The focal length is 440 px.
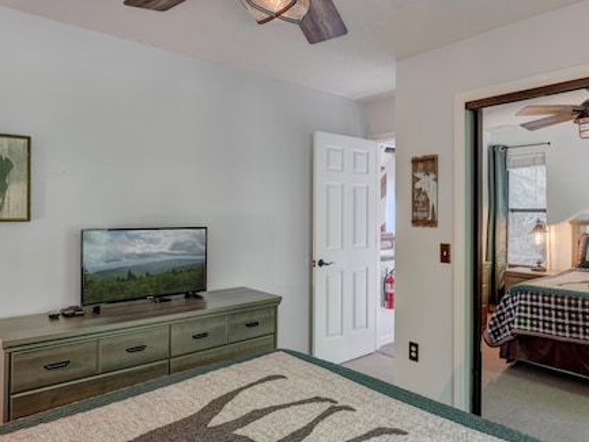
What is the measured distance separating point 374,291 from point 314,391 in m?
2.79

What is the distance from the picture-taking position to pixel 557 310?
89.7 inches

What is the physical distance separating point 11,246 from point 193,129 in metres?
1.31

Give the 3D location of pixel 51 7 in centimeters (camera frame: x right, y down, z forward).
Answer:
(-131, -116, 252)

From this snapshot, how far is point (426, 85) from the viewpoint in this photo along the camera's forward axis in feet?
9.47

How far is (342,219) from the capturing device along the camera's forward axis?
393 centimetres

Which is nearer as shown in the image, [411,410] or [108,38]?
[411,410]

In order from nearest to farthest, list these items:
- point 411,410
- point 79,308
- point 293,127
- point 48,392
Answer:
point 411,410 < point 48,392 < point 79,308 < point 293,127

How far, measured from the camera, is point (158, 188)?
3.10 m

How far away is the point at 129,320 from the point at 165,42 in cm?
177

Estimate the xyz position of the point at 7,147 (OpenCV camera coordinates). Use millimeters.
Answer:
(-1540, -401, 2561)

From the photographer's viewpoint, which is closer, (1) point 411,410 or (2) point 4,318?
(1) point 411,410

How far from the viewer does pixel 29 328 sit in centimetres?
240

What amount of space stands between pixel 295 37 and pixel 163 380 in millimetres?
2091

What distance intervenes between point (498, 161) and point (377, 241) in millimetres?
1825

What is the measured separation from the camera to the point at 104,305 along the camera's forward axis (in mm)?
2839

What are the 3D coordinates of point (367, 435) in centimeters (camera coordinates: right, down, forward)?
(21, 60, 121)

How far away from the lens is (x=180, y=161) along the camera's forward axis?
10.4 feet

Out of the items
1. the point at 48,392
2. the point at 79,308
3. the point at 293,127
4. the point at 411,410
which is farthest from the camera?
the point at 293,127

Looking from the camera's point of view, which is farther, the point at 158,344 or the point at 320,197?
the point at 320,197

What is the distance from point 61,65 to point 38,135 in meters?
0.44

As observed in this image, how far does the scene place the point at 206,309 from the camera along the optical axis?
2803 mm

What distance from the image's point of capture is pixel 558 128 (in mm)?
2247
